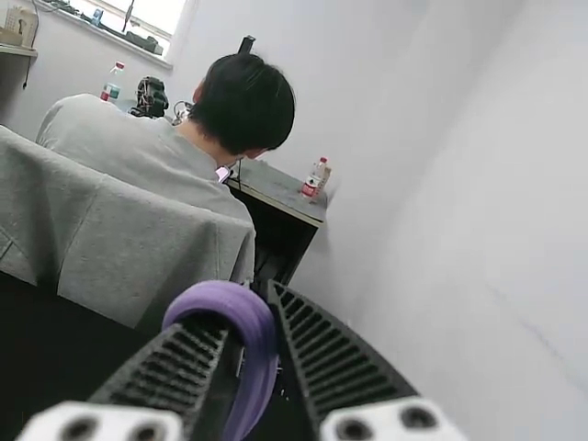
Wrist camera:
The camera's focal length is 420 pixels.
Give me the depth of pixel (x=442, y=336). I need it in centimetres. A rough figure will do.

102

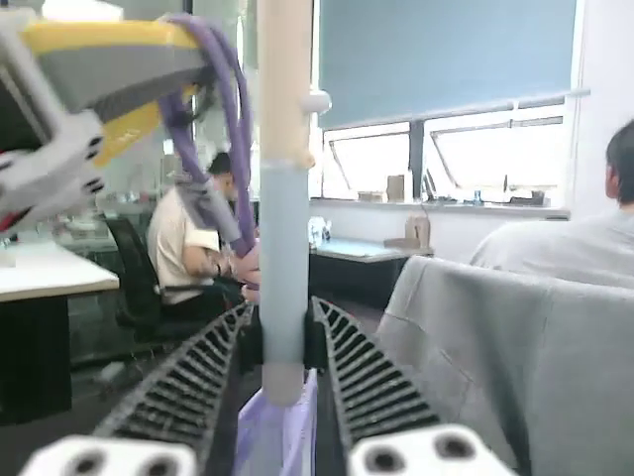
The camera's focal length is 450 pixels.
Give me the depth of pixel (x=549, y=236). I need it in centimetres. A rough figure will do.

64

